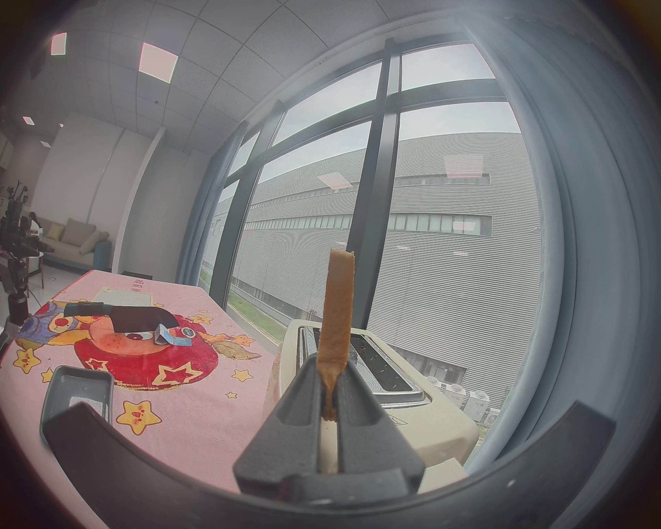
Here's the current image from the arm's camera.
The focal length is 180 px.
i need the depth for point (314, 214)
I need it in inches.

39.7

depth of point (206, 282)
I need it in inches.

73.8

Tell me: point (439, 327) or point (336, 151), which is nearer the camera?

point (439, 327)

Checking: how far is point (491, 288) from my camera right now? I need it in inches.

17.2

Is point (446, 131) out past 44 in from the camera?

no

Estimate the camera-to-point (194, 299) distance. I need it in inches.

25.0

